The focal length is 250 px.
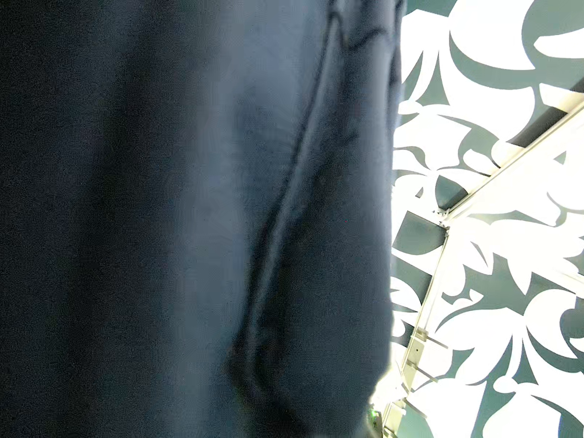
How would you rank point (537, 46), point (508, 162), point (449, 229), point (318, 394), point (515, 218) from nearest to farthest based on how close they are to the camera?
1. point (318, 394)
2. point (537, 46)
3. point (508, 162)
4. point (515, 218)
5. point (449, 229)

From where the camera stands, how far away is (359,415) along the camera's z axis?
0.094m

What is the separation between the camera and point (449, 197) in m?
0.666

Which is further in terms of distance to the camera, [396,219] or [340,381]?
[396,219]

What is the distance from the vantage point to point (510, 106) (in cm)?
38.7

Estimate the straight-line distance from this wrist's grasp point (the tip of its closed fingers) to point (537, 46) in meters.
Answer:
0.481

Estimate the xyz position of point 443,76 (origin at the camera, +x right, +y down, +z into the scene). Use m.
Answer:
(0.271, -0.237, 0.411)

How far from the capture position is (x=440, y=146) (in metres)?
0.538

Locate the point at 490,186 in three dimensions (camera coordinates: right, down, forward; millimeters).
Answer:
(459, -70, 530)

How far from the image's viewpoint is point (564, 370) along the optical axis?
587 mm

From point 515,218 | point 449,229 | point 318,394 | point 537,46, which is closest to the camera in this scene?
point 318,394

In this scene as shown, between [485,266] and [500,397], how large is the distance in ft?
1.009

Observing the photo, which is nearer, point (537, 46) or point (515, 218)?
point (537, 46)

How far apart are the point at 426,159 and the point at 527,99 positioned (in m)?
0.238

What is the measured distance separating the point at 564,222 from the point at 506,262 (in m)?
0.203

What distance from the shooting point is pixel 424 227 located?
0.744 metres

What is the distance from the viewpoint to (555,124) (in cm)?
36.4

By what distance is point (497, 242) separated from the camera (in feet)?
2.266

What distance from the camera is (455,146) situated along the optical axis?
0.516 metres

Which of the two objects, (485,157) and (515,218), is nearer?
(485,157)

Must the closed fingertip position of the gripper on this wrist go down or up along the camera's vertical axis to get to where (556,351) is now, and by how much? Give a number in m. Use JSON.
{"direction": "down", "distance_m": 0.278}

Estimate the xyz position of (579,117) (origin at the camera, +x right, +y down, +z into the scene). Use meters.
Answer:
(0.422, -0.138, 0.323)

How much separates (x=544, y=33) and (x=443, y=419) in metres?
0.758

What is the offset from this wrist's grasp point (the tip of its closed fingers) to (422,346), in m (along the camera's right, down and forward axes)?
(0.337, 0.264, 0.534)

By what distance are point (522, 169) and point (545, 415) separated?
576 millimetres

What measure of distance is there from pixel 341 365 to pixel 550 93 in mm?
507
